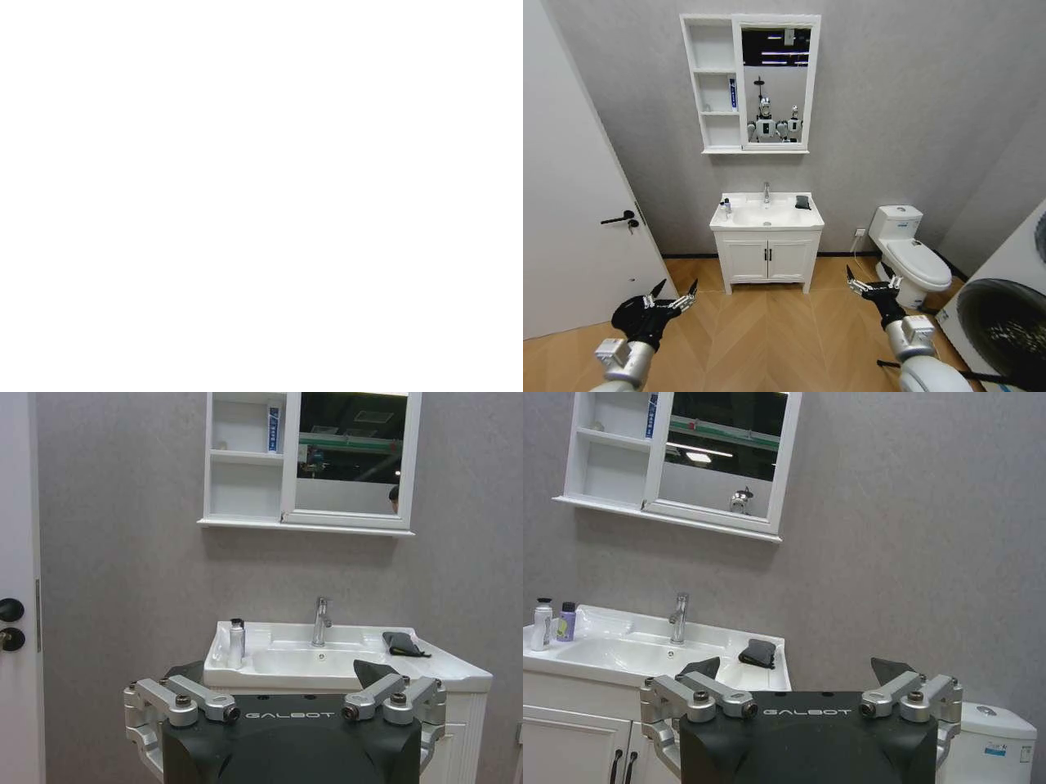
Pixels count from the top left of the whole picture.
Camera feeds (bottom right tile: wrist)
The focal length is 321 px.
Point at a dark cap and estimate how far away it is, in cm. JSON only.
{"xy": [544, 600], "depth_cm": 85.1}
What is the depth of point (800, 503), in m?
1.194
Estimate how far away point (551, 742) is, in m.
0.794
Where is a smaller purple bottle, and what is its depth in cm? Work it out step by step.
Position in the image: (567, 622)
Edges: (564, 641), (569, 601)
Span in pixels = √((569 − 564)² + (641 − 601)²) = 40 px
Physical span ≈ 12.7 cm
Depth = focal length × physical span ÷ span in pixels = 321 × 12.7 ÷ 40 = 101.9 cm
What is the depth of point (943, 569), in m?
1.240
